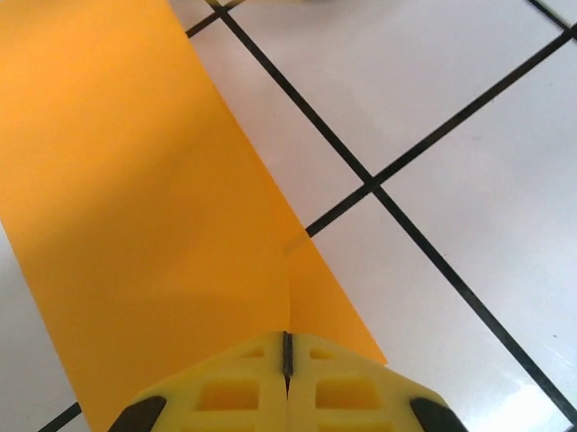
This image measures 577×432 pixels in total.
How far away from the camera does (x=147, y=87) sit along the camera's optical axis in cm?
16.3

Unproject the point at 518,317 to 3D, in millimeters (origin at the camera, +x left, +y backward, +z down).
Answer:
(-77, -132, 34)

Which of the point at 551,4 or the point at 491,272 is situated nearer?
the point at 491,272

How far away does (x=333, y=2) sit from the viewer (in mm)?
165

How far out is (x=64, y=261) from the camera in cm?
14.8

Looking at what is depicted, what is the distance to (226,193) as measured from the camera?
0.489ft

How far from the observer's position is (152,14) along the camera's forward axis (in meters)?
0.171

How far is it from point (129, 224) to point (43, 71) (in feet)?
0.274

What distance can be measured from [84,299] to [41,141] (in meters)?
0.069

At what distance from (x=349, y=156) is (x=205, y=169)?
0.055 meters

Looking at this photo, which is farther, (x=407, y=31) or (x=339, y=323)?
(x=407, y=31)

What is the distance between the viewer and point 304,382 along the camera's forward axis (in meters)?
0.069

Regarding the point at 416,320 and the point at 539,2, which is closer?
the point at 416,320

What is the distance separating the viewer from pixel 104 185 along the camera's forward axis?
154 millimetres

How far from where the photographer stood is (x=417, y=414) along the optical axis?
0.059m

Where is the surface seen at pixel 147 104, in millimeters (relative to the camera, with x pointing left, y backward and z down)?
(58, -161, -46)

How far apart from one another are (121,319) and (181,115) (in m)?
0.082

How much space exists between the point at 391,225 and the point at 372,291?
0.080 ft

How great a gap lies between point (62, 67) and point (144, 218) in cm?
8.2

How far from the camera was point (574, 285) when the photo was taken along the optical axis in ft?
0.436

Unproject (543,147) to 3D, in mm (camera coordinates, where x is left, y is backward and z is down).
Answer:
(-93, -144, -25)
